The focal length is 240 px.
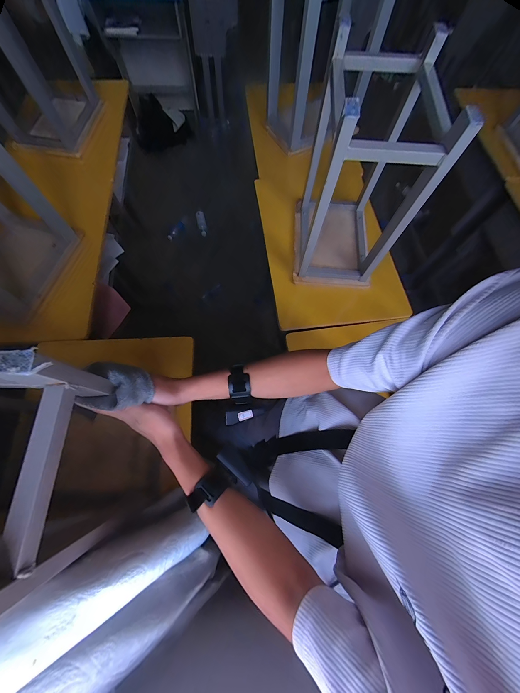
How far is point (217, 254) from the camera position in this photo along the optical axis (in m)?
1.620

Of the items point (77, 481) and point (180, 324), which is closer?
point (77, 481)

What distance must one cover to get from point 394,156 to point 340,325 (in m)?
0.388

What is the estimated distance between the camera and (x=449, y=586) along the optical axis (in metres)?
0.204

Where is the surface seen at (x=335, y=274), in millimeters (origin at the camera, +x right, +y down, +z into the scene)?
(219, -208, 711)

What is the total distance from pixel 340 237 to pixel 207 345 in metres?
0.989

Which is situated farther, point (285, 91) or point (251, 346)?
point (251, 346)

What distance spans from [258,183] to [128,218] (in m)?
1.138

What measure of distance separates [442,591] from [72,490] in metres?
0.599

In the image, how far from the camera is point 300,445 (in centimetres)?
45.9

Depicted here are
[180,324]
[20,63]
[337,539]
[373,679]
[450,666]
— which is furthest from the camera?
[180,324]

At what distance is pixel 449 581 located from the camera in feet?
0.678

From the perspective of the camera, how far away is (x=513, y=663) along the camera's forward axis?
0.163 meters

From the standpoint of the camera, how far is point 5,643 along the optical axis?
0.665ft

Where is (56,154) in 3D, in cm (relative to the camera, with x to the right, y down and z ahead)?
(-72.1, -68.1, 86.4)

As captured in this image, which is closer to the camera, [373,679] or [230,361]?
[373,679]

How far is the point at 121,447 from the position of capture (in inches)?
22.76

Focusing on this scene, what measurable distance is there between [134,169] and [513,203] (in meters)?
2.018

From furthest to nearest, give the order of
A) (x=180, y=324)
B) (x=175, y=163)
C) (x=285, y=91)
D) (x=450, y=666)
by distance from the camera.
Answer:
(x=175, y=163), (x=180, y=324), (x=285, y=91), (x=450, y=666)

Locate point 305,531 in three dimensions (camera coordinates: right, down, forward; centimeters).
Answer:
(7.7, 31.3, 41.2)

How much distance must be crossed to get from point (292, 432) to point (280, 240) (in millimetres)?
584

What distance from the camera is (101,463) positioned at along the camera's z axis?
0.543 meters

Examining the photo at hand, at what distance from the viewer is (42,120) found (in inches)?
34.29
